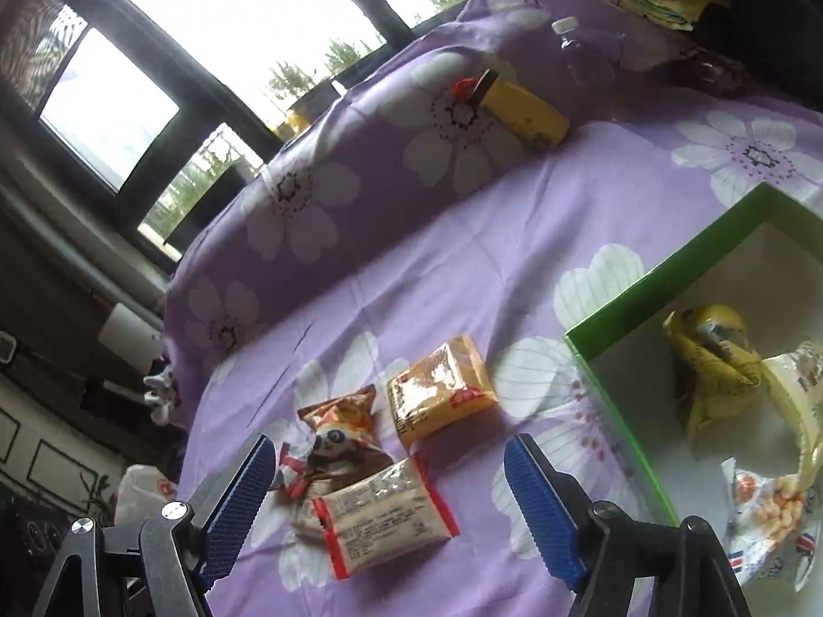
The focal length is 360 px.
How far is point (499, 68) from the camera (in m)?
0.393
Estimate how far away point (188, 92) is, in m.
0.803
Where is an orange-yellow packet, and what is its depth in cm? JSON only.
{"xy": [436, 389], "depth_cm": 26.8}
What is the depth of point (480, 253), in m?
0.370
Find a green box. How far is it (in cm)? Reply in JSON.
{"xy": [649, 294], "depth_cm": 16.5}
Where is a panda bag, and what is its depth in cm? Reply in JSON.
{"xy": [346, 429], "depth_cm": 28.7}
